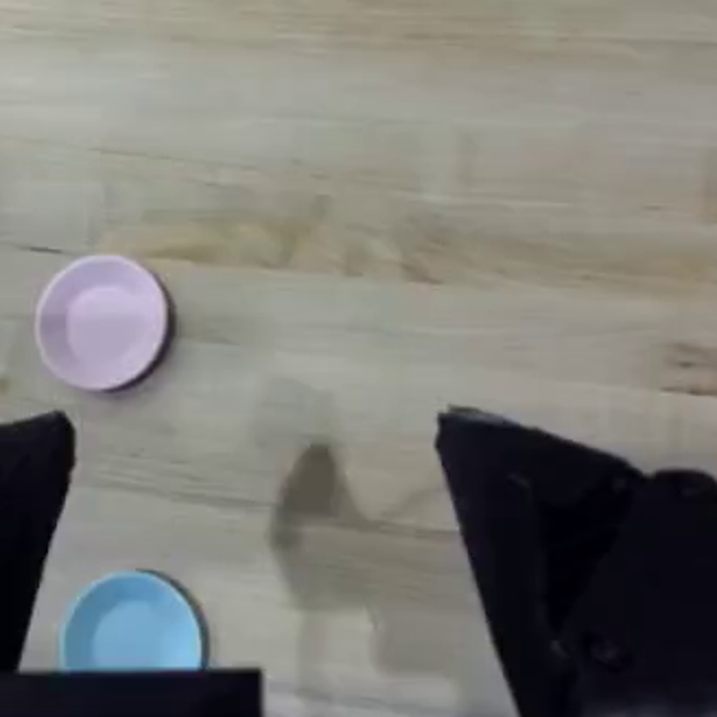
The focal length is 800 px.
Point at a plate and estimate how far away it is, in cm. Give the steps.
Location: (103, 322)
Opposite edges: (103, 256), (103, 392)
Apparent size = 392 - 256 = 136 px
Real size ≈ 7.9 cm
Distance from the camera = focal length * real size / apparent size = 800 * 7.9 / 136 = 46.5 cm
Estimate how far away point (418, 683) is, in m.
0.410
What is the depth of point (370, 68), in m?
0.464
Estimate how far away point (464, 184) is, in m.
0.444
